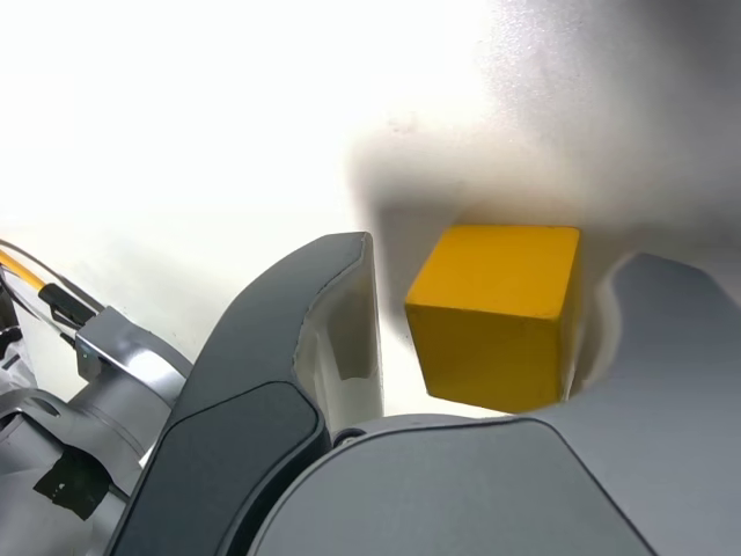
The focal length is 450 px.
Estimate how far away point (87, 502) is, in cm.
28.9
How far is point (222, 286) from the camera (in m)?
0.238
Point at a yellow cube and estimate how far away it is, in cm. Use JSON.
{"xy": [494, 295], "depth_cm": 11.1}
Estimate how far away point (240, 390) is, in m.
0.074
